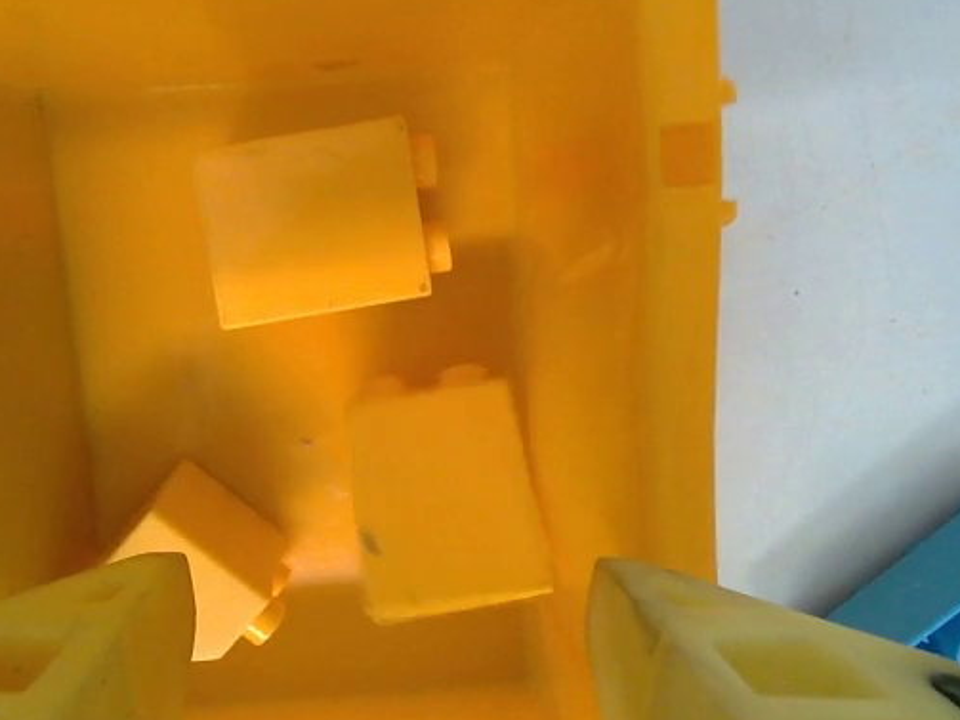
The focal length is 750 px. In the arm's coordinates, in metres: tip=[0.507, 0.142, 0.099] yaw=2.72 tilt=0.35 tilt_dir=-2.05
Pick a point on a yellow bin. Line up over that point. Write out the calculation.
Yellow bin: at (14, 62)
Going straight down, the gripper lands at: (386, 482)
Gap right in the picture ≈ -0.062 m
Gap up in the picture ≈ 0.073 m
Picture right, in the arm's axes = (cos(yaw), sin(yaw)) = (cos(2.72), sin(2.72)) = (-0.912, 0.409)
Picture up, in the arm's axes = (-sin(yaw), cos(yaw)) = (-0.409, -0.912)
Move = gap right · picture right + gap up · picture up = -0.062 · (-0.912, 0.409) + 0.073 · (-0.409, -0.912) = (0.027, -0.092) m
New position = tip + move = (0.507, 0.142) + (0.027, -0.092) = (0.534, 0.050) m
Distance to move = √(0.027² + (-0.092)²) = 0.096 m
Lined up to begin with (within 0.02 m)? 0.096 ≥ 0.02, so no
